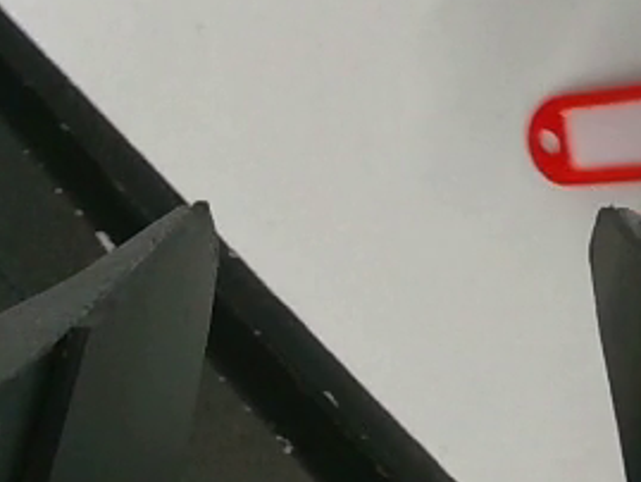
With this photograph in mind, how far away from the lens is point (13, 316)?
10.5cm

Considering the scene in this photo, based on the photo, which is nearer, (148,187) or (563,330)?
(563,330)

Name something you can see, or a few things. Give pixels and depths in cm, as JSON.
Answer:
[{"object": "red key", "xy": [623, 134], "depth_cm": 20.6}]

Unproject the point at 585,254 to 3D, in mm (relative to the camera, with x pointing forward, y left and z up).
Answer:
(222, -64, -3)

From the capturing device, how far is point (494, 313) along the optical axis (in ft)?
0.81

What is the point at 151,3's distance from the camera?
30.9 cm

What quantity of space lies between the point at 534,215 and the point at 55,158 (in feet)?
0.71

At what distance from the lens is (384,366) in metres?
0.28

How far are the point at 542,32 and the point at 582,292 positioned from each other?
64 millimetres

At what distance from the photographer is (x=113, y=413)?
0.10 m

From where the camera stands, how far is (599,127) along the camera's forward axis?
209 mm

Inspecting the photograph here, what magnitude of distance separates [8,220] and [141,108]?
10.4cm

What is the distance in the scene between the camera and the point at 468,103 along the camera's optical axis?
0.766 ft

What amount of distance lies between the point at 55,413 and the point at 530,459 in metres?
0.18

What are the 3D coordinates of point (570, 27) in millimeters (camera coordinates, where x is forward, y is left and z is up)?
(208, -58, 49)

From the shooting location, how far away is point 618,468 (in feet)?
0.76

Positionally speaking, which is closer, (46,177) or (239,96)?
(239,96)

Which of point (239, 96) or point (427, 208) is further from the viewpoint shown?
point (239, 96)
